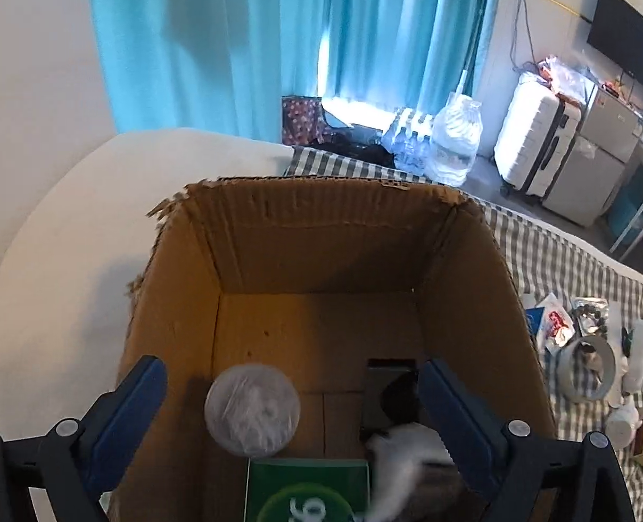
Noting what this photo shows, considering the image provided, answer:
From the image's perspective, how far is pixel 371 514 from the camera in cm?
14.9

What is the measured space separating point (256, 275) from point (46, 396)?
0.262 m

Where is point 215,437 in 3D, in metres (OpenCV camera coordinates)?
(-0.063, 0.109, 0.173)

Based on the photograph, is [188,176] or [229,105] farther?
[229,105]

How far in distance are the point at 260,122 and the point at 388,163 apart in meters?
0.641

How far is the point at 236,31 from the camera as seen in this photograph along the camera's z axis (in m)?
0.777

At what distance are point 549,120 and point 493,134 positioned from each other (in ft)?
1.741

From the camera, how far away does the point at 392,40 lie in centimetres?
156.4

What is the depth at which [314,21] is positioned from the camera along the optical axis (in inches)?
55.16

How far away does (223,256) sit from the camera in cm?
27.2

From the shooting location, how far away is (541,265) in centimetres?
37.9

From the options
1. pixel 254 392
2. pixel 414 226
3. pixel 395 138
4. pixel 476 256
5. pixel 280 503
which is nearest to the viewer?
pixel 280 503

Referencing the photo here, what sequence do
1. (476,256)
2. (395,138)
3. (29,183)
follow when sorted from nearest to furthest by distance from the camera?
(476,256)
(29,183)
(395,138)

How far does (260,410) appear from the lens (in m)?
0.188

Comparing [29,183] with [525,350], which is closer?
[525,350]

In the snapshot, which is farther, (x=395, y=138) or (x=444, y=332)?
(x=395, y=138)

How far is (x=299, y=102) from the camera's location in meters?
1.474

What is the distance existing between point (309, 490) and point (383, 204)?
0.199m

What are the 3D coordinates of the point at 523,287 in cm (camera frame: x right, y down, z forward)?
(25.8, 3.2, 35.9)

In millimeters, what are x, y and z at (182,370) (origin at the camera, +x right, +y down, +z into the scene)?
(-95, 76, 204)

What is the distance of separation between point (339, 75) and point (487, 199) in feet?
3.749

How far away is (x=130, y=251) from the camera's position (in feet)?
1.133

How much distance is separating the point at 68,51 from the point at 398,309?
58.0 centimetres
